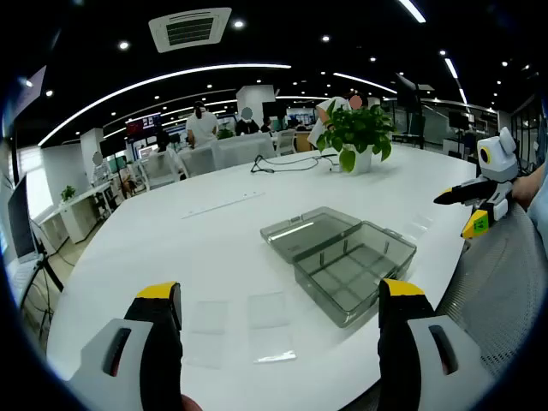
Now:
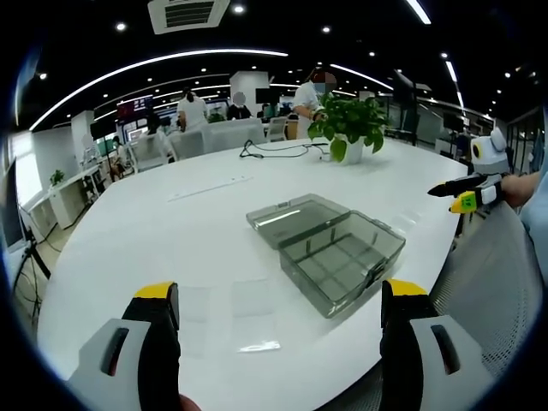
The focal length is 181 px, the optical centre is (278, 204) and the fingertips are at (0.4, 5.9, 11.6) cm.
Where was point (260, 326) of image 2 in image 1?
[276, 337]
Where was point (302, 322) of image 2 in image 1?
[317, 332]
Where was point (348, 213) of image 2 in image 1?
[359, 224]
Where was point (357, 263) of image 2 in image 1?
[370, 272]
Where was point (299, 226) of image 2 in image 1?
[312, 239]
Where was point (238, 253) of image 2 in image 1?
[253, 267]
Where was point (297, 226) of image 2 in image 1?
[311, 239]
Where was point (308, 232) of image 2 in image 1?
[322, 245]
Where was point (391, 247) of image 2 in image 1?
[403, 255]
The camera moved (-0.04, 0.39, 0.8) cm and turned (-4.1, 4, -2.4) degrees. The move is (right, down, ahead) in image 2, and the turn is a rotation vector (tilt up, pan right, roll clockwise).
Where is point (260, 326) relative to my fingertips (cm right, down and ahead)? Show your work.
Match in image 1: (276, 337)
Lens distortion: too large to triangulate
Depth ≈ 17.6 cm
Right of the camera ≈ -2.1 cm
Down from the camera ≈ 14.3 cm
From the fingertips = (right, down, depth) - fingertips = (-2.1, 14.3, 17.6) - (0.4, 5.9, 11.6) = (-2.5, 8.4, 6.0) cm
Would the fingertips close on that exact spot? no
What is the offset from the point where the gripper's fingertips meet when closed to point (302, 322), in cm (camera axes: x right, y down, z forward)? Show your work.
Match in image 1: (317, 332)
Lens distortion: too large to triangulate
Depth ≈ 17.8 cm
Right of the camera ≈ 2.9 cm
Down from the camera ≈ 13.9 cm
From the fingertips = (right, down, depth) - fingertips = (2.9, 13.9, 17.8) - (0.4, 5.9, 11.6) = (2.5, 8.0, 6.2) cm
Would the fingertips close on that exact spot? no
